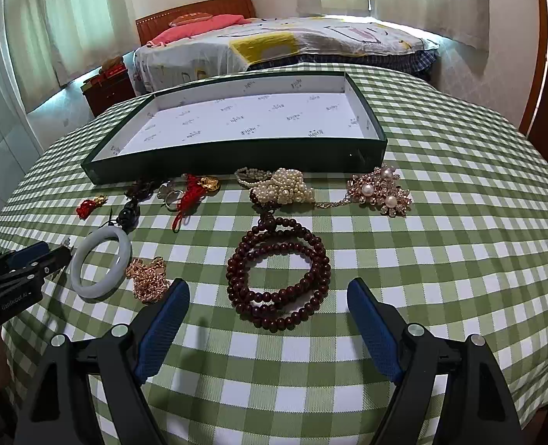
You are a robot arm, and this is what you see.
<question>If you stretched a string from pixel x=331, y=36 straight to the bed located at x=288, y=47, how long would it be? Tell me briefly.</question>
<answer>Roughly 0.229 meters in a straight line.</answer>
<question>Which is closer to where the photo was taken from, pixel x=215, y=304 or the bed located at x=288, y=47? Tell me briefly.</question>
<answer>Pixel x=215, y=304, by the look of it.</answer>
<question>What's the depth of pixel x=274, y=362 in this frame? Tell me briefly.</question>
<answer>0.112 meters.</answer>
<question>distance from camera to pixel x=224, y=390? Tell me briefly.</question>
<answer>Looks like 0.102 meters.</answer>
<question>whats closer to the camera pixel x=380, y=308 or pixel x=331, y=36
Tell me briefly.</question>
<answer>That would be pixel x=380, y=308.</answer>
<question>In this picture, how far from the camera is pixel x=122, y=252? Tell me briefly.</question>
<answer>It's roughly 0.158 meters from the lens.</answer>
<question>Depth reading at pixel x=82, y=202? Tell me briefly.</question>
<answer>Roughly 0.225 meters.</answer>
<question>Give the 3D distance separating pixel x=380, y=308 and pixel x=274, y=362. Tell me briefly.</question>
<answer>~0.064 meters</answer>
